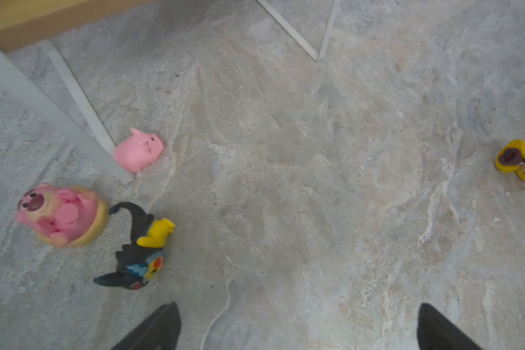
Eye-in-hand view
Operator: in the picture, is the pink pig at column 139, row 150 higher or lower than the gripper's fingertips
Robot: Higher
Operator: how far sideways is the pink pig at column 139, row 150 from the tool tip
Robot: 15.6cm to the left
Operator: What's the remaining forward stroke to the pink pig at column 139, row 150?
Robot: Approximately 17.5cm
